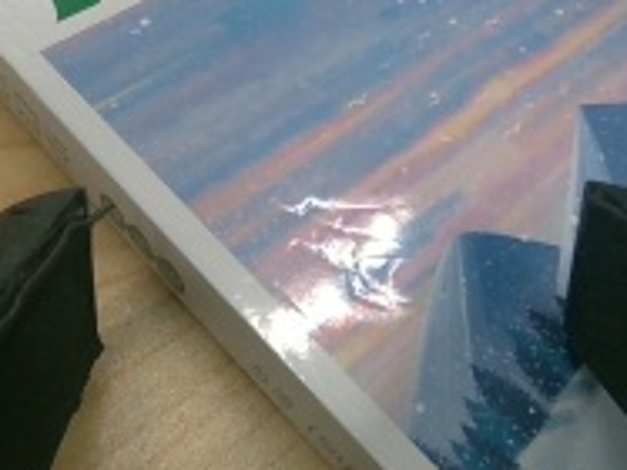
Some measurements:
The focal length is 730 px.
Query: The point at 450,95 or the point at 440,370: which one is nearer the camera?
Result: The point at 440,370
Query: The point at 303,142 or the point at 581,58: which one is nearer the camera?
Result: The point at 303,142
Query: The point at 534,78 or the point at 474,276: which one is nearer the camera?
Result: The point at 474,276
Query: Please report the distance between the lens and the point at 518,48. Roughly is fine.
Result: Around 5 in
Query: Distance of the point at 581,58 relative to the point at 450,95? Roughly is fine.
Result: Around 1 in
Query: How far is the point at 518,48 away from the point at 440,370? Roughly is fine.
Result: Around 3 in
